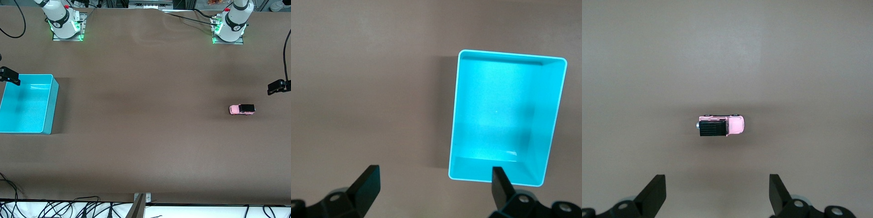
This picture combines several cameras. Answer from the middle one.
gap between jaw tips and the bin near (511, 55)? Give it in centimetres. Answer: approx 34.4 cm
